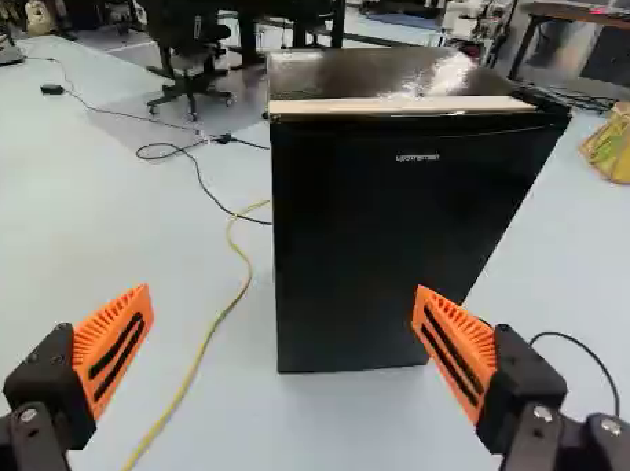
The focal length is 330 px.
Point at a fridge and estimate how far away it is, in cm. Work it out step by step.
Location: (400, 239)
Edge pixels: (273, 212), (521, 203)
Span in the image = sqrt((521 - 273)^2 + (212 - 203)^2) = 248 px
Actual span ≈ 45.4 cm
Depth = focal length * actual span / span in the image = 330 * 45.4 / 248 = 60.4 cm
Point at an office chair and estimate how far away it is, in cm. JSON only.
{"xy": [180, 13], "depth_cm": 187.4}
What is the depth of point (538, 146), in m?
0.525
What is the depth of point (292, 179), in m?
0.545
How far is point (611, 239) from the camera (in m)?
1.452
